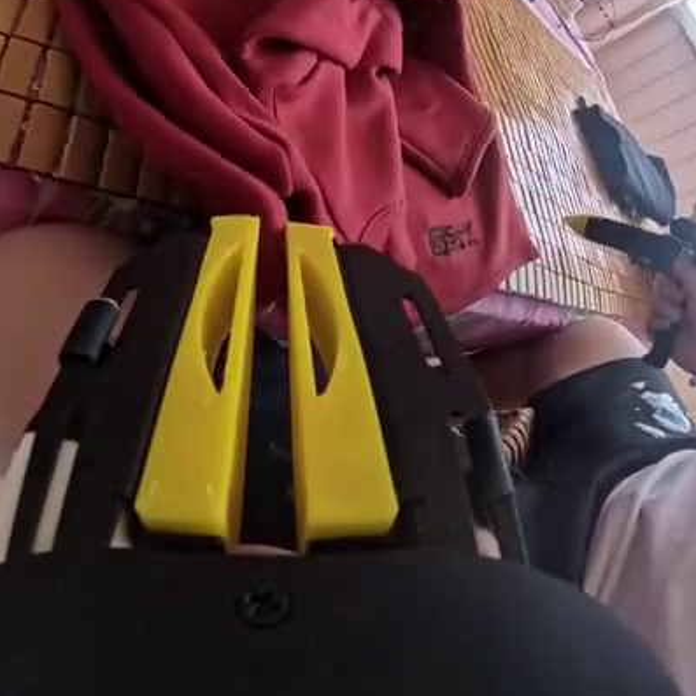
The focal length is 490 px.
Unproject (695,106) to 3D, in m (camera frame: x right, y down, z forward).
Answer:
(1.474, -0.872, 1.598)

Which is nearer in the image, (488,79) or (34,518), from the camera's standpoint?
(34,518)

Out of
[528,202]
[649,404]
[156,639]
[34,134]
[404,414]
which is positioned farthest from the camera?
[528,202]

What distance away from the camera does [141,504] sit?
0.07m

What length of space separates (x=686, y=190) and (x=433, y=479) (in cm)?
215.7

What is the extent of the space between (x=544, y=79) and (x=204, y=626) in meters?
1.12

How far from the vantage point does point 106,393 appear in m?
0.07

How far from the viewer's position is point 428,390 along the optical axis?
0.281 ft

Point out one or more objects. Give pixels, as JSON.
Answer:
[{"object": "red long sleeve", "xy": [260, 78]}]

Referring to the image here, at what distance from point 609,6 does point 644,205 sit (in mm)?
1336

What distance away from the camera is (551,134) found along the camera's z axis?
31.29 inches

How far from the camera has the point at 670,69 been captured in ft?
5.38

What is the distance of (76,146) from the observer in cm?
23.3

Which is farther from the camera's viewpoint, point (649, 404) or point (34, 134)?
point (649, 404)

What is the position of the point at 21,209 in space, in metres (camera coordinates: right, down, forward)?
(-0.192, -0.073, 0.241)

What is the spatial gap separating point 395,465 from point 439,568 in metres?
0.02

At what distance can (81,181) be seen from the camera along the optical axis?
0.777 feet

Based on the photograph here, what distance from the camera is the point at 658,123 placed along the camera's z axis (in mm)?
1713
